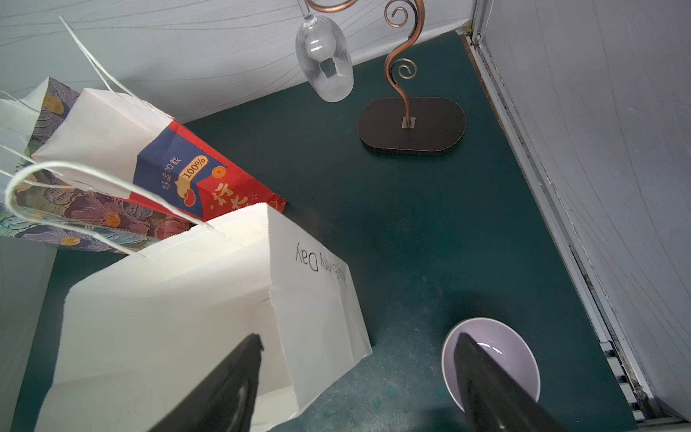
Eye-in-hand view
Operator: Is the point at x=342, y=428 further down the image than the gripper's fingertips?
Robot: Yes.
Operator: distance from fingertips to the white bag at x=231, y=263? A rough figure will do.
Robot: That's about 9 in.
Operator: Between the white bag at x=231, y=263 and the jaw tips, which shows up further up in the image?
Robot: The white bag at x=231, y=263 is further up in the image.
